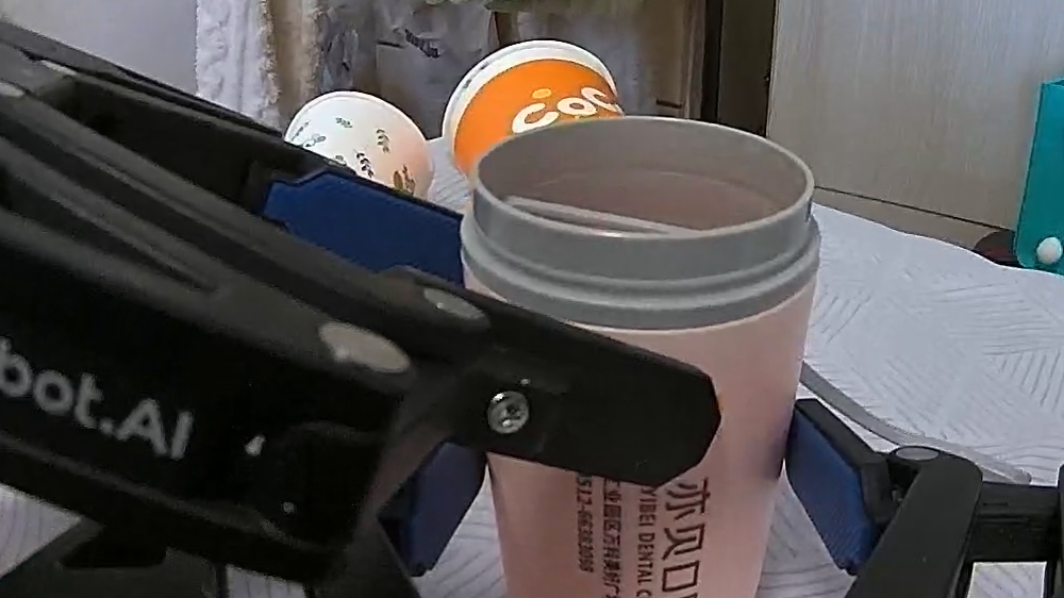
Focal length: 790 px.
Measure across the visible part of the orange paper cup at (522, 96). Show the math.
Physical span ~ 8.4 cm
Opposite edges: (442, 129), (603, 64)
Span in the image = sqrt((603 - 442)**2 + (129 - 64)**2) = 174 px
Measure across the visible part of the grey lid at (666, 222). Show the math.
Physical span ~ 5.3 cm
Opposite edges: (463, 222), (814, 222)
Span in the image = 814 - 463 = 351 px
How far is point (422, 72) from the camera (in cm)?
134.2
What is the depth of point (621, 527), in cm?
12.1
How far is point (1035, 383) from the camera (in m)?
0.276
